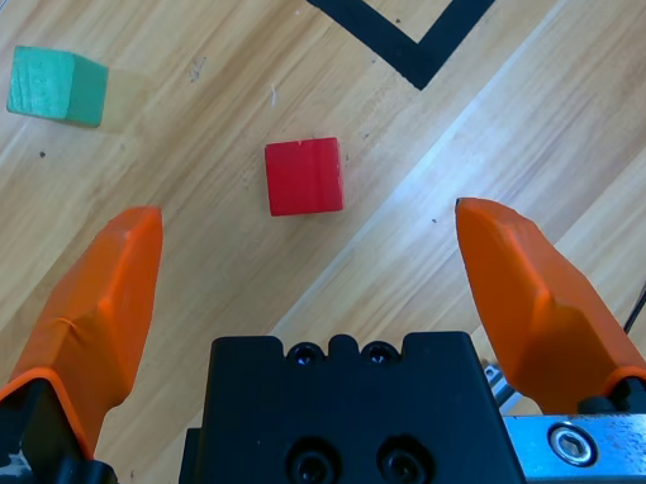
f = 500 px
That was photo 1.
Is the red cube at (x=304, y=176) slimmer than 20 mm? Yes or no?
no
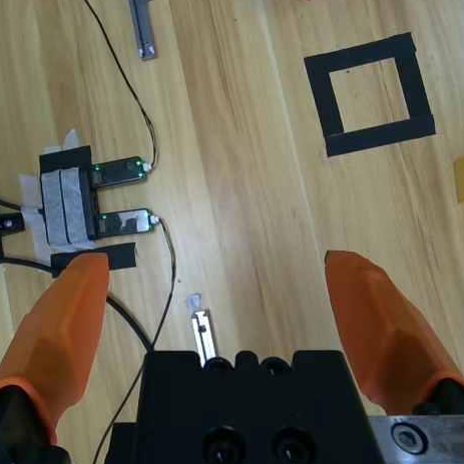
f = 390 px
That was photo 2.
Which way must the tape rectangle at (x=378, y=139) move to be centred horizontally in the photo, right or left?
left
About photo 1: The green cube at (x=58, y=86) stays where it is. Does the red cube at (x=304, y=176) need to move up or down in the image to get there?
up
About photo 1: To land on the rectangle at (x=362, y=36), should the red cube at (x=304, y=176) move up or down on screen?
up
